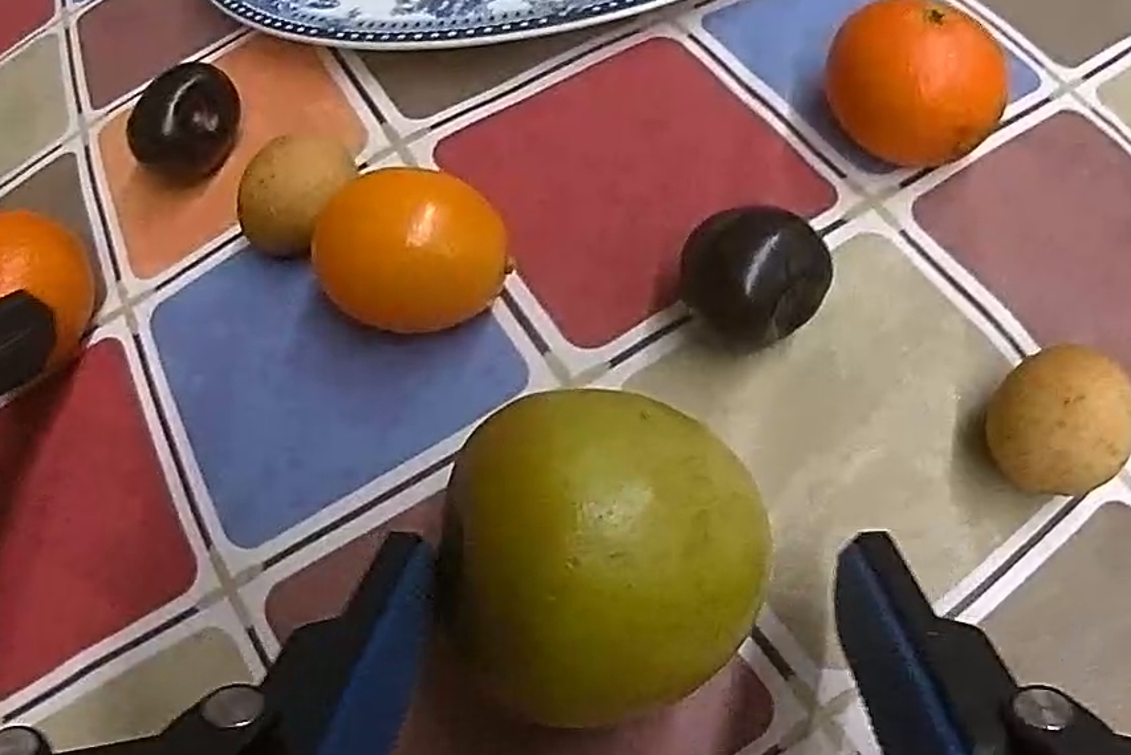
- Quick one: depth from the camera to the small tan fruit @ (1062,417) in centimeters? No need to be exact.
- The small tan fruit @ (1062,417) sits about 12 cm away.
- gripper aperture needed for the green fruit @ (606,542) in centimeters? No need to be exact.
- I'd say 4 cm.
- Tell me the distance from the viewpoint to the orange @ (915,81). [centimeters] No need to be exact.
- Roughly 15 cm from the viewpoint.
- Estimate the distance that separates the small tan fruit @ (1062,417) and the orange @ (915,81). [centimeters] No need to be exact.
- My estimate is 7 cm.
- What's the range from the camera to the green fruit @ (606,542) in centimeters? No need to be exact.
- Depth: 9 cm.
